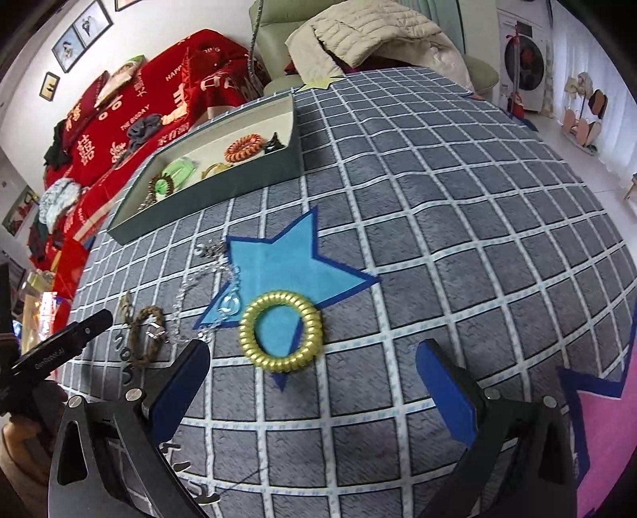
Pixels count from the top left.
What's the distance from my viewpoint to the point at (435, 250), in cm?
The point at (435, 250) sits about 14.9 cm away.

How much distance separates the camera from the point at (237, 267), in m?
The depth is 0.190 m.

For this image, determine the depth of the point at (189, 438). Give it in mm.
125 mm, roughly.

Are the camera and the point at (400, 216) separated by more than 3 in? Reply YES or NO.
YES

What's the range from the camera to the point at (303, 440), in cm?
11.2 cm or so.

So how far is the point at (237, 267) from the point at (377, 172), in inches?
The distance is about 5.8 in.

